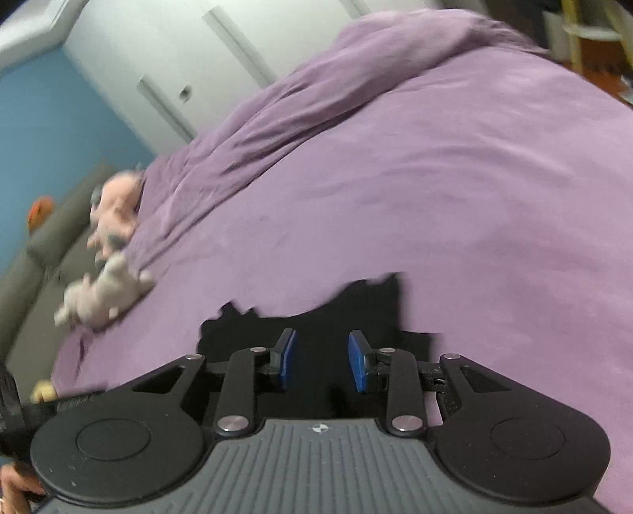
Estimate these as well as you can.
From where this photo was taken, how far away is pixel column 126, row 50, in cm? A rough figure will do.
141 cm.
Next, the distance between pixel column 186, row 237 and pixel column 101, row 382. I need it in cm. A rough figure will do.
47 cm.
Need depth of pixel column 528, row 96 from the camera. I need it in cm. A rough figure will do.
30 cm.
What depth does the camera see pixel column 243, row 116 at, in cm? A rough figure will do.
85 cm.
Pixel column 186, row 237 — depth, in cm? A rough figure will do.
77 cm.
What's the depth to pixel column 101, row 382, in cm? A rough figure will do.
54 cm.
Which lies at the greater depth: pixel column 316, row 350 or pixel column 243, row 50?
Pixel column 243, row 50.
